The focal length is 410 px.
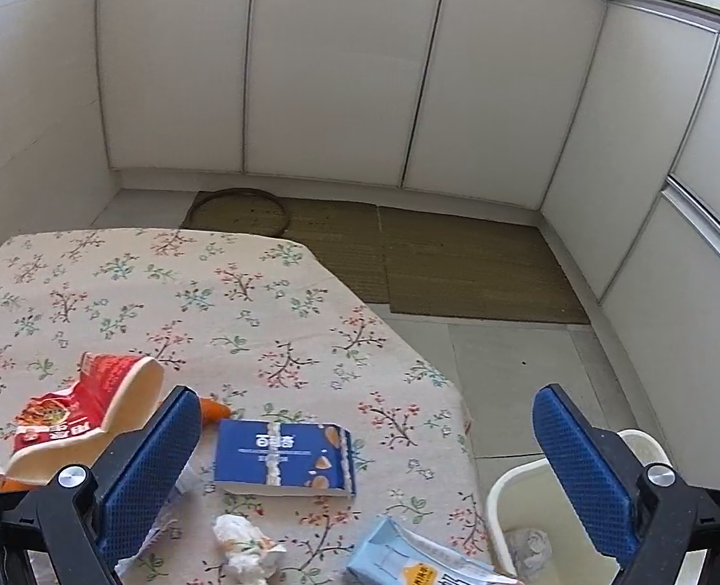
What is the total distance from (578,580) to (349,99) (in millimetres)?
987

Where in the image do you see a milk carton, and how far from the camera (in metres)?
[433, 578], 0.219 metres

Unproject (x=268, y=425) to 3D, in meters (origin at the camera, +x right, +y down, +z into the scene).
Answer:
(-0.071, 0.103, 0.300)

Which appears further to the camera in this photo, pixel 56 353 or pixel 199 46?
pixel 199 46

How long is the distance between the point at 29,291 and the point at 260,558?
389 millimetres

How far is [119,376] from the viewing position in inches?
9.59

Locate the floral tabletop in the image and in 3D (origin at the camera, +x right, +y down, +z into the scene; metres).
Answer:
[157,302], at (-0.207, 0.012, 0.386)

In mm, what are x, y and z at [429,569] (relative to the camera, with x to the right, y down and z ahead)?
(45, 185, 225)

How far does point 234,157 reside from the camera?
949mm

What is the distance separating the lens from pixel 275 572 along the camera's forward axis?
0.23 metres

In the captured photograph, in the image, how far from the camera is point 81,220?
33.06 inches

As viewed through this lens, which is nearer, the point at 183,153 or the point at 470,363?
the point at 470,363

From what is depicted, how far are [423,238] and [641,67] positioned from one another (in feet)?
2.19

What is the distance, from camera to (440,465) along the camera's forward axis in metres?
0.31

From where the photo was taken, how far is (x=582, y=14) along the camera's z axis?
684 millimetres

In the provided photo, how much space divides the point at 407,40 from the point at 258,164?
46.7 centimetres

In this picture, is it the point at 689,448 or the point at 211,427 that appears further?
the point at 689,448

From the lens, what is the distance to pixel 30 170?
23.70 inches

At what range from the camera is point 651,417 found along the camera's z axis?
1.950ft
